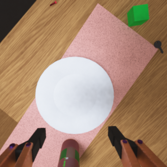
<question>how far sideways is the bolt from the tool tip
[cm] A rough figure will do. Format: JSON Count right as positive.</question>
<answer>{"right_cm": -6}</answer>
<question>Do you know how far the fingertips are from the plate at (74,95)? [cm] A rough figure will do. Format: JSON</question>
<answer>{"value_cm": 19}</answer>
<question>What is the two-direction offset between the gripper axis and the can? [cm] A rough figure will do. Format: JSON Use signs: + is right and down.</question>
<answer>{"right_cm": -2, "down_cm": 13}</answer>
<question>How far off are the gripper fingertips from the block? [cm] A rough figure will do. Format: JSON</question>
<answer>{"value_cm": 31}</answer>
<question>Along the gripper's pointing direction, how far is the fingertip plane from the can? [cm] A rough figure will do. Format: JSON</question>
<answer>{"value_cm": 12}</answer>
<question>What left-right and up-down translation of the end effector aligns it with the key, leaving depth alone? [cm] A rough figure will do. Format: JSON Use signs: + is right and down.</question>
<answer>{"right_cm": 24, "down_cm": -14}</answer>
